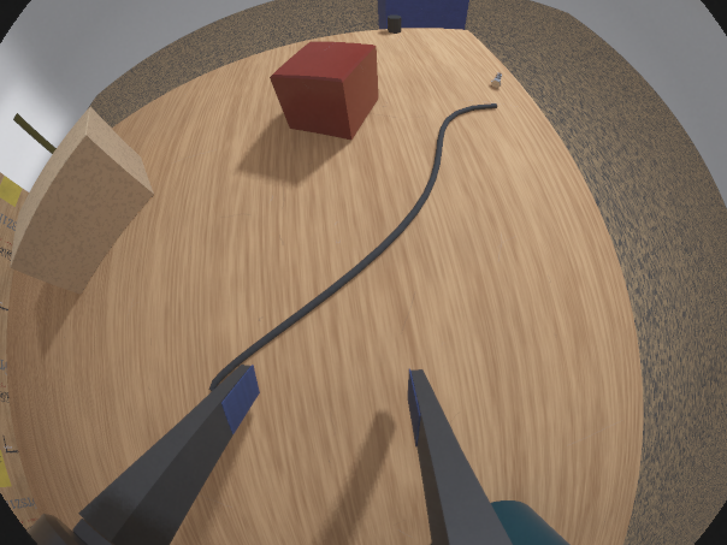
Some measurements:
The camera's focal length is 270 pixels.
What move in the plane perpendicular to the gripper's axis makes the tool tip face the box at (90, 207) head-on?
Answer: left: 21.4 cm and up: 9.9 cm
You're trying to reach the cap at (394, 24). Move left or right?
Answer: right
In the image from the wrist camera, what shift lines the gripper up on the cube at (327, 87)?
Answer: left: 0.8 cm and up: 15.7 cm
